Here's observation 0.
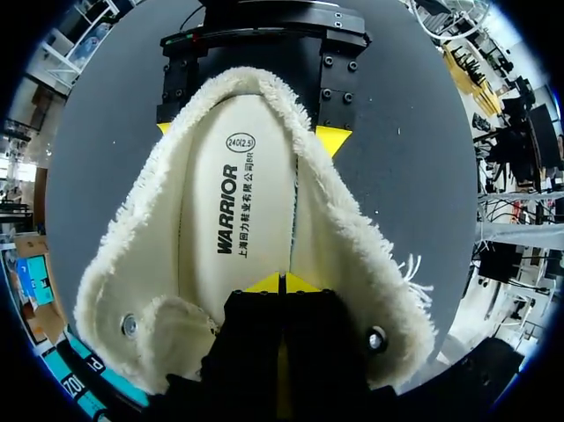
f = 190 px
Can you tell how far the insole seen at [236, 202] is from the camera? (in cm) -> 10.3
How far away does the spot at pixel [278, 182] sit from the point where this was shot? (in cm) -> 10.3
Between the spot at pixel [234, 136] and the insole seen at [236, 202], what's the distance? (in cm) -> 3.9
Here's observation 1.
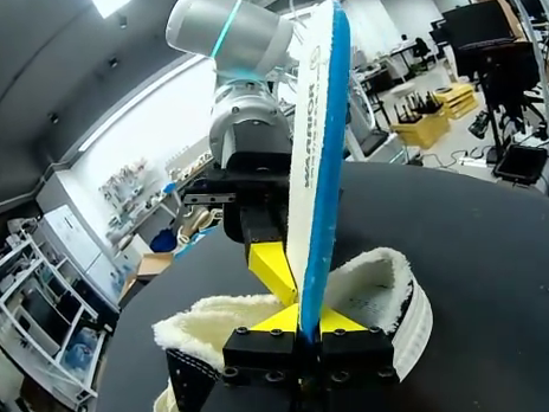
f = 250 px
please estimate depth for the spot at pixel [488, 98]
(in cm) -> 96.9
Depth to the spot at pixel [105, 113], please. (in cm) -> 351.7
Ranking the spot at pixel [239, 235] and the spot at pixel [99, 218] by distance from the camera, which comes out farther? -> spot at pixel [99, 218]
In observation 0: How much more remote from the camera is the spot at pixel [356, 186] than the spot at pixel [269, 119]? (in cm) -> 2.4
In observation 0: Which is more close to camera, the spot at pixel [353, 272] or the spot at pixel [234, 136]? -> spot at pixel [353, 272]
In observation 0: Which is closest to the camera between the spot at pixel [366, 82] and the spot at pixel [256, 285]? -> spot at pixel [256, 285]
